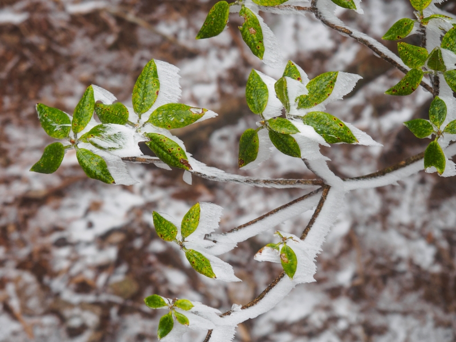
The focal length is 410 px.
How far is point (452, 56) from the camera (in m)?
0.26
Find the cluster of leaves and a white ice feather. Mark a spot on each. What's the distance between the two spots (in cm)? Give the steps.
Cluster of leaves: pixel (118, 129), depth: about 26.3 cm
White ice feather: pixel (165, 87), depth: about 27.9 cm
Difference across the image: about 4.1 cm
Depth difference = 27.9 - 26.3 = 1.6 cm
Distance = sqrt(difference across the image^2 + depth difference^2) = sqrt(4.1^2 + 1.6^2) = 4.4 cm
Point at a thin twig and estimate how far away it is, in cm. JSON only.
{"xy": [316, 211], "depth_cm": 31.4}
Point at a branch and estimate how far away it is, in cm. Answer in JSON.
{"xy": [236, 177], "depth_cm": 30.2}
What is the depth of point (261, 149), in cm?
27.8
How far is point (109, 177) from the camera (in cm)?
26.6
